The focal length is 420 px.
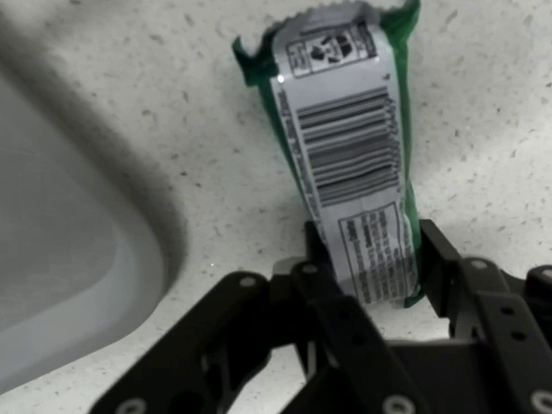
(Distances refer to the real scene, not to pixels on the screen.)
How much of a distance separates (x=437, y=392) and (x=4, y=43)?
5.54 inches

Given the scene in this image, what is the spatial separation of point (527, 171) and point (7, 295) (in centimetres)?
21.5

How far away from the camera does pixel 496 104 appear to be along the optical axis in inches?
5.52

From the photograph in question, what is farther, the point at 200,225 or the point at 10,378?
the point at 10,378

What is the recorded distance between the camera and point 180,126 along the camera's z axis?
13.9cm

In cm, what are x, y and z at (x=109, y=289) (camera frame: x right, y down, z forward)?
(-6.8, 3.4, 17.4)

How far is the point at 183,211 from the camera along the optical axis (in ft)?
0.529

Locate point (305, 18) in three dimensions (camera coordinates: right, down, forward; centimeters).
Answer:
(0.7, -4.9, 10.7)

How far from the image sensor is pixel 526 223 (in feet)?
0.575

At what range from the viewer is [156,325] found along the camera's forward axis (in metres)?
0.201

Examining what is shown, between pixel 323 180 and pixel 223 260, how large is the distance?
0.072m

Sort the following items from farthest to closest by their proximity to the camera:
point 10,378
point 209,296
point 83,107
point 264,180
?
point 10,378 → point 264,180 → point 83,107 → point 209,296

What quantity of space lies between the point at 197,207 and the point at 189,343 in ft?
0.238

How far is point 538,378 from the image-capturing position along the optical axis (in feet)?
0.238

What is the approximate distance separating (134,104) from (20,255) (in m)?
0.081

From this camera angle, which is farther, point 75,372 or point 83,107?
point 75,372

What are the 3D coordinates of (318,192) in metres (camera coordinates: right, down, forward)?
(0.013, -0.004, 0.126)

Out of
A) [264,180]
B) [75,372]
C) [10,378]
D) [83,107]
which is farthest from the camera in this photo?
[75,372]

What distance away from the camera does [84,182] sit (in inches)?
5.08

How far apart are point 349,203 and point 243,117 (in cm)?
4.5

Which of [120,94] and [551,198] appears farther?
[551,198]

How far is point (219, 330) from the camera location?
0.101m

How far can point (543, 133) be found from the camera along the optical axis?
148 mm
